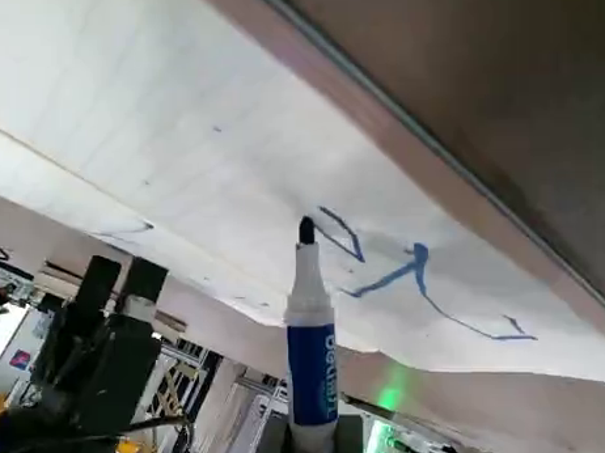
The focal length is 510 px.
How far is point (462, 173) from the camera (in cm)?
10.5
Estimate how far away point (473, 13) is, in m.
0.07
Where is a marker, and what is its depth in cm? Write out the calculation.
Position in the image: (311, 330)
Opposite edges: (288, 343), (334, 341)
Size in pixels = √((334 − 288)² + (343 − 341)²) = 46 px
Real size ≈ 1.2 cm
Distance from the camera = focal length × real size / size in pixels = 510 × 1.2 / 46 = 13.3 cm
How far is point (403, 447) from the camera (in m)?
0.88
